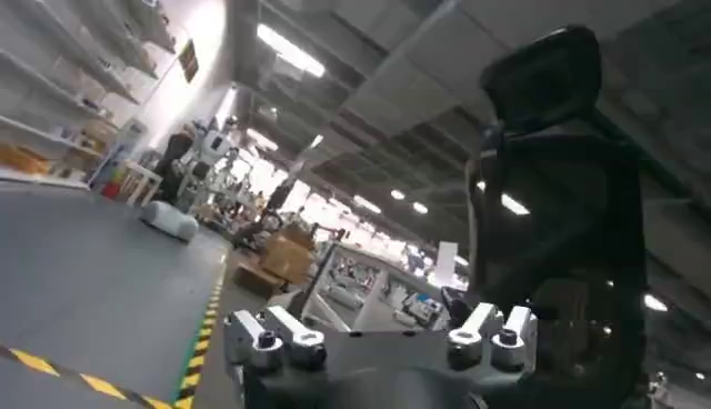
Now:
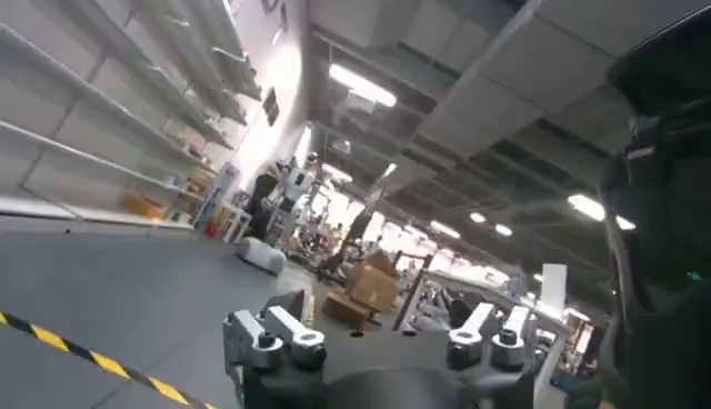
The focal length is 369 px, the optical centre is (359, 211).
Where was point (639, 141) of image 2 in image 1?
[488, 142]
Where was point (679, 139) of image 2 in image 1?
[514, 145]
